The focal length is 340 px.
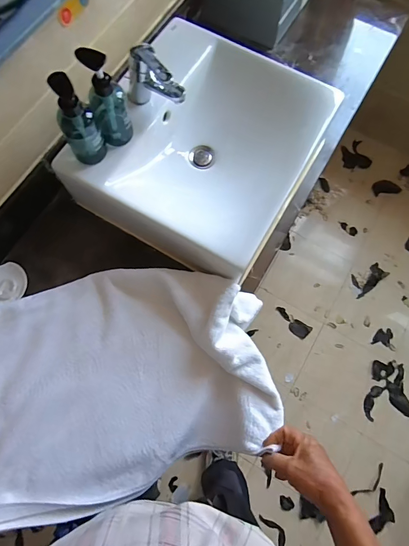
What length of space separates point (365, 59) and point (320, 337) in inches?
38.02

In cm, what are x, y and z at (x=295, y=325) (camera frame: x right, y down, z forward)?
(37.7, 21.7, 141.3)

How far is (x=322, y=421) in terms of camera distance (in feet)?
4.259

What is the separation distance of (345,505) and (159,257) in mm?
558

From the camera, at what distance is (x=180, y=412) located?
659mm

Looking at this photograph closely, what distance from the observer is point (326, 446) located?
1.280 meters

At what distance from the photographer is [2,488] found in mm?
621

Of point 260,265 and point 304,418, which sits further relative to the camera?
point 304,418

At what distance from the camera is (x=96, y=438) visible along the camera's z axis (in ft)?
2.128

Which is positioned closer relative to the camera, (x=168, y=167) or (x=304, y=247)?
(x=168, y=167)

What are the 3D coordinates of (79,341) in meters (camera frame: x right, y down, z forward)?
(-0.256, 0.141, 0.701)

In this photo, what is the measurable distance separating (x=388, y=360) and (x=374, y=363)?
5.7 cm

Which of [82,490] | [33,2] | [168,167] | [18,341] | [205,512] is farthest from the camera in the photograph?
[168,167]

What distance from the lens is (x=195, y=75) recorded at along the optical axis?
2.599 ft

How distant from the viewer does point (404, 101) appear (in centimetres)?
165.8

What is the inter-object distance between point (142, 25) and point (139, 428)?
92.2cm

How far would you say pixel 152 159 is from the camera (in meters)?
0.769

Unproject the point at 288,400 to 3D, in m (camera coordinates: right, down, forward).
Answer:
(0.326, 0.496, 1.327)

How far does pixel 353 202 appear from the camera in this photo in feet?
5.243

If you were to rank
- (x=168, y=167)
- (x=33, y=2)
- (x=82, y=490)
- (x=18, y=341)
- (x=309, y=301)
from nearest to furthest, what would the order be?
(x=33, y=2), (x=82, y=490), (x=18, y=341), (x=168, y=167), (x=309, y=301)

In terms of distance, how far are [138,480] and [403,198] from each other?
1595 mm

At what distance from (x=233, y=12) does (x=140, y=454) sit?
1.141 meters
